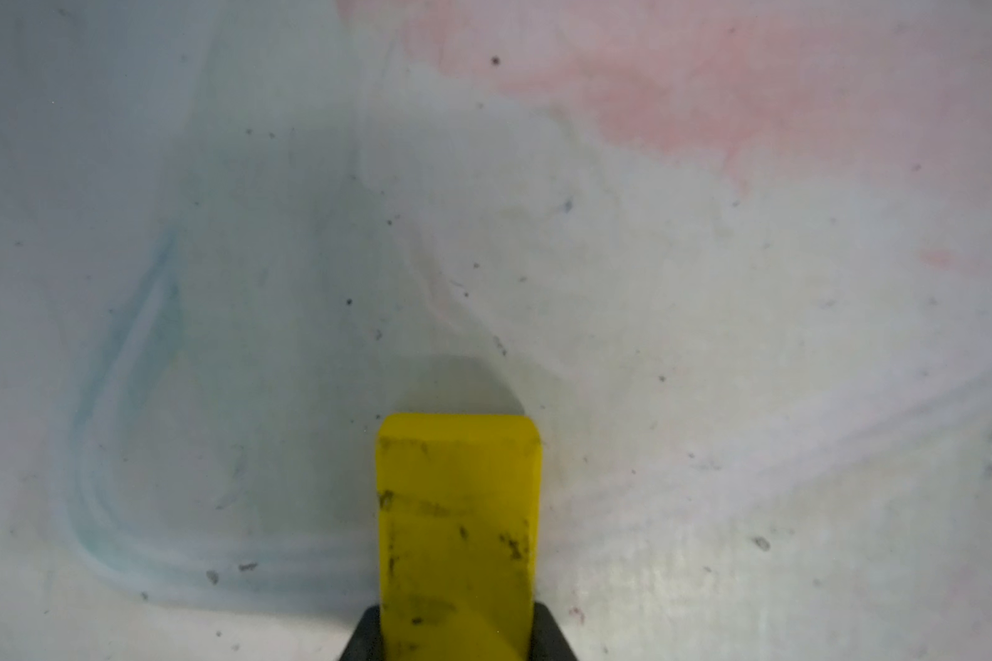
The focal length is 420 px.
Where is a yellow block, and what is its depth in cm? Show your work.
Location: (458, 465)
Opposite edges: (380, 567), (534, 567)
Apparent size = 534 - 380 = 154 px
Actual size ≈ 2.8 cm
Distance = focal length × actual size / apparent size = 420 × 2.8 / 154 = 7.6 cm
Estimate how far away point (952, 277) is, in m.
0.075
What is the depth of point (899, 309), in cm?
7.6
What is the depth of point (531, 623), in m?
0.081
